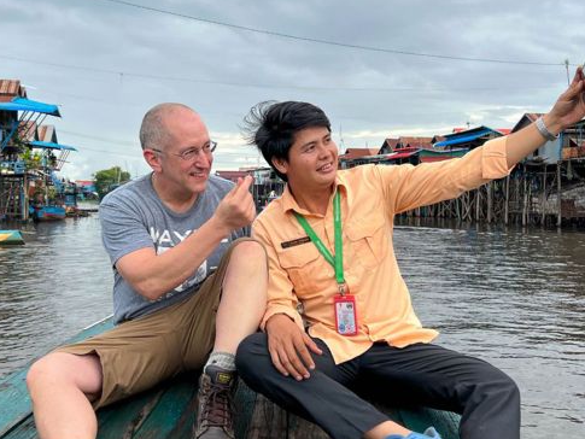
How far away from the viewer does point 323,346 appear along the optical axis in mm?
2636

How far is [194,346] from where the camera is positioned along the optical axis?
9.82 ft

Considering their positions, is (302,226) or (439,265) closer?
(302,226)

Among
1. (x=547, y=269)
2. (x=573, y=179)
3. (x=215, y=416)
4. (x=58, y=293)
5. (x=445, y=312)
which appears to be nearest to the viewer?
(x=215, y=416)

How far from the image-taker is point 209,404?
7.72 feet

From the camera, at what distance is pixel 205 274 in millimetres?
3142

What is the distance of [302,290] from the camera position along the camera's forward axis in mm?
2771

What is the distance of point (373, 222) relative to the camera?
2.80 metres

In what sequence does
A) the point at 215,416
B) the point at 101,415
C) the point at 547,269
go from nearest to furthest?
1. the point at 215,416
2. the point at 101,415
3. the point at 547,269

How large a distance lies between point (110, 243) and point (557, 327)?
268 inches

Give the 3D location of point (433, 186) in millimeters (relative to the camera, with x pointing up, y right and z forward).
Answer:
(139, 589, 2862)

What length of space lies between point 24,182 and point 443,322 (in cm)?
2985

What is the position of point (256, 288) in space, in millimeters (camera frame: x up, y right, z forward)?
(-257, -134, 2581)

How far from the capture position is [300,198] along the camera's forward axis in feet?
9.44

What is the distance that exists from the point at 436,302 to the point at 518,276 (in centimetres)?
358

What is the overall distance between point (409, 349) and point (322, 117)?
96 centimetres

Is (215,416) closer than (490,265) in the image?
Yes

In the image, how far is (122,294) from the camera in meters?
3.07

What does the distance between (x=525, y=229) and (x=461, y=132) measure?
33.2ft

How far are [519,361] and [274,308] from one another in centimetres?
466

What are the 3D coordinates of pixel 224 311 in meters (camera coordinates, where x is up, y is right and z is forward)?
(-0.34, -0.25, 2.57)

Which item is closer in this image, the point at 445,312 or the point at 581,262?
the point at 445,312

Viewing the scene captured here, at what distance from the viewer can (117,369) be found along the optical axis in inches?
105
